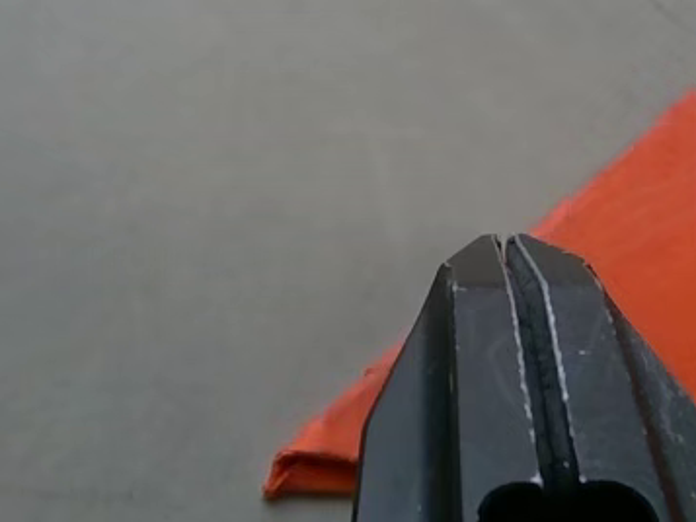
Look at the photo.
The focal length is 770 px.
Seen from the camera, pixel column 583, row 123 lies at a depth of 12.2 cm.
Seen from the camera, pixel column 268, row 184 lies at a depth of 10.9 cm.
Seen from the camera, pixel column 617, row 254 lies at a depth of 11.2 cm.
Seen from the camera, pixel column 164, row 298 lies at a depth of 9.9 cm.
